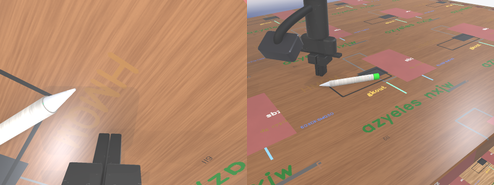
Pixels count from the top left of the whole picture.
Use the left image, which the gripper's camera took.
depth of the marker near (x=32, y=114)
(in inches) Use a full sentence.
The marker near (x=32, y=114) appears at a camera distance of 3.8 inches.
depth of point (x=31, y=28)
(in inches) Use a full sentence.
Point (x=31, y=28) appears at a camera distance of 3.3 inches.
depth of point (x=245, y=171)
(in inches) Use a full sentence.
Point (x=245, y=171) appears at a camera distance of 6.1 inches.
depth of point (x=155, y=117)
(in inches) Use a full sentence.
Point (x=155, y=117) appears at a camera distance of 4.6 inches.
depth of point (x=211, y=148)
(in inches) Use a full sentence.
Point (x=211, y=148) appears at a camera distance of 5.4 inches.
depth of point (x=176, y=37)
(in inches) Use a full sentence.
Point (x=176, y=37) appears at a camera distance of 3.5 inches.
